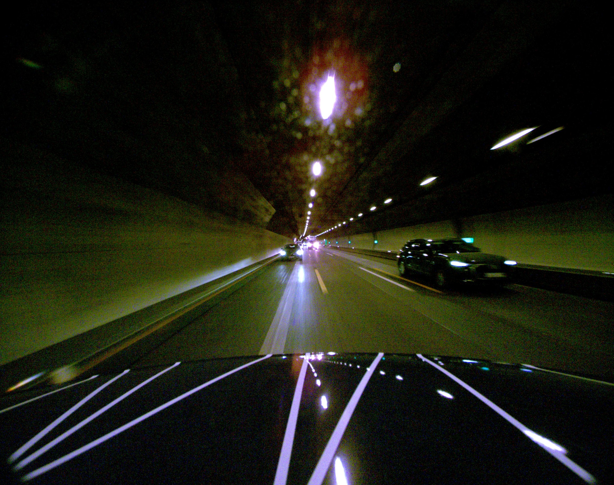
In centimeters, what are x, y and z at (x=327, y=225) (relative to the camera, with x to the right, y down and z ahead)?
(481, -384, 5119)

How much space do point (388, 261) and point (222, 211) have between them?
27.5ft

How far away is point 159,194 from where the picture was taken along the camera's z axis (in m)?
5.98

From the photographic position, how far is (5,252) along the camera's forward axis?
3061 mm

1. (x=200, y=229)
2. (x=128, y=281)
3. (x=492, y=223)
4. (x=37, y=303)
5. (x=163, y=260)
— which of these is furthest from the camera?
(x=492, y=223)

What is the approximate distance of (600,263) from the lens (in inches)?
328

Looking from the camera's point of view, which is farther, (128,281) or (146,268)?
(146,268)

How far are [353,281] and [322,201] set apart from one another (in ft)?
37.6

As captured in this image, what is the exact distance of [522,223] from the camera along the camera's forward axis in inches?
451

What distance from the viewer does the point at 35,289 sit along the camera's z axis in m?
3.31

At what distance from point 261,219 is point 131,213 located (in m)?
13.5

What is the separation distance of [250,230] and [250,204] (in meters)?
3.00

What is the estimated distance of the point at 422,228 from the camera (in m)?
21.3

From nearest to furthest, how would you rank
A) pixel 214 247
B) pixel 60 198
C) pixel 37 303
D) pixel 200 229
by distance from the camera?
pixel 37 303, pixel 60 198, pixel 200 229, pixel 214 247

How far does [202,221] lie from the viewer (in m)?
8.66

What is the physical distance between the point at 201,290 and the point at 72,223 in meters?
4.22

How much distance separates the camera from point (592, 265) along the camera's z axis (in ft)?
28.1

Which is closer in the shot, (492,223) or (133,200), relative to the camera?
(133,200)

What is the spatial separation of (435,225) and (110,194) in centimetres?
2118

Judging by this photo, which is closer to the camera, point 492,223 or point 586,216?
point 586,216

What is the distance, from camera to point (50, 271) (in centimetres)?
354

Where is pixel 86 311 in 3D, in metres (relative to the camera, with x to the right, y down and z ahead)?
(-3.98, 1.24, 3.92)

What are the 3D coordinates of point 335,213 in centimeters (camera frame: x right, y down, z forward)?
(371, -378, 2840)
